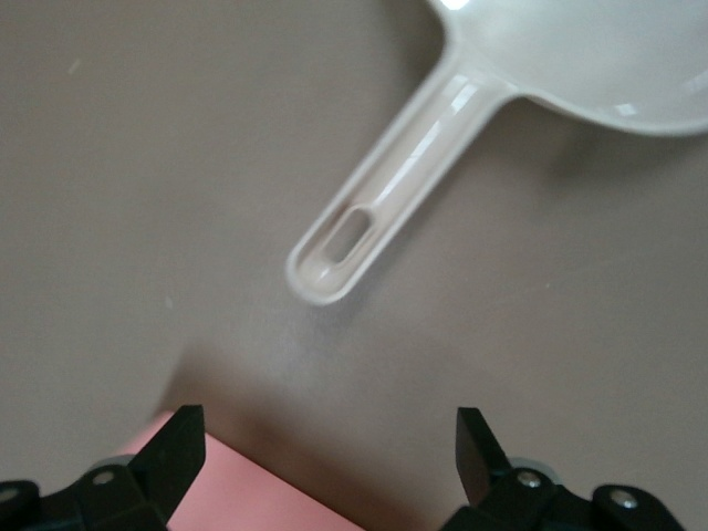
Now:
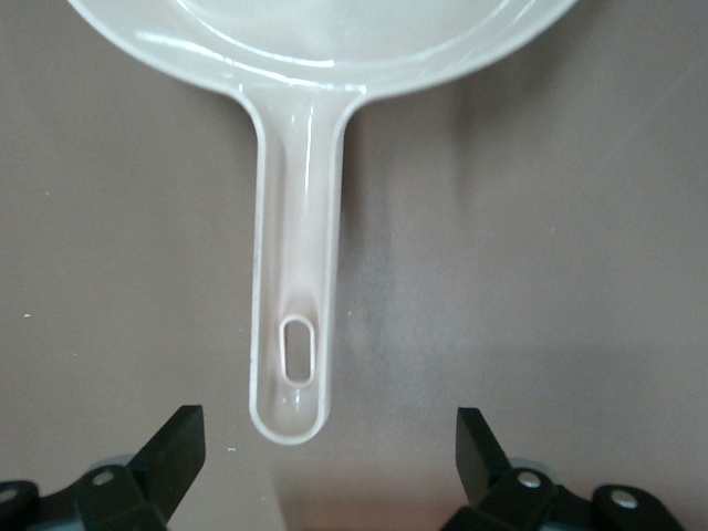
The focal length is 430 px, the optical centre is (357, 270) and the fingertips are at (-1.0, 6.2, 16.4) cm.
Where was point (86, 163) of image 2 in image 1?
out of view
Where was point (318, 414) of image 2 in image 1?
[342, 288]
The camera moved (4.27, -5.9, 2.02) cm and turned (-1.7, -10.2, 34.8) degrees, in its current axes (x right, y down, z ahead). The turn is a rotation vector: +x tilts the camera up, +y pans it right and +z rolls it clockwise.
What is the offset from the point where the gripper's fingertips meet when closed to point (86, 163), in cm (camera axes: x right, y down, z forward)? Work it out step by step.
Same point in image 1: out of view, so can't triangulate
Depth by eye ≈ 23.8 cm
Right of the camera ≈ -15.2 cm
Down from the camera ≈ -6.0 cm
Offset = (right, down, depth) - fingertips = (-15.2, -6.0, 23.8) - (-1.0, 6.2, 16.4) = (-14.2, -12.2, 7.4) cm
Would the fingertips close on that exact spot? no
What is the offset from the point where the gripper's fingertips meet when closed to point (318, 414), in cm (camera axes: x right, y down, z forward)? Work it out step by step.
Same point in image 1: (342, 288)
Lens distortion: small
With the camera's turn undone = (342, 288) rotated by (1.7, 10.2, -34.8) degrees = (424, 259)
Disparity in y = 259 - 414 = -155 px
Pixels from centre = 259 - 270 = -11 px
Depth = (focal length * move down - pixels from centre * move ahead) / disparity = (430 * (-5.9) - (-11) * 2.02) / (-155) = (-2537 - (-22.22)) / (-155) = -2514.78 / (-155) = 16.2 cm
Right of the camera = (x - centre x) * depth / focal length = (318 - 357) * 16.2 / 430 = -1.5 cm
Down from the camera = (y - centre y) * depth / focal length = (414 - 270) * 16.2 / 430 = 5.4 cm
Offset = (right, down, depth) - fingertips = (-1.5, 5.4, 16.2) - (-1.0, 6.2, 16.4) = (-0.5, -0.8, -0.2) cm
Would the fingertips close on that exact spot? yes
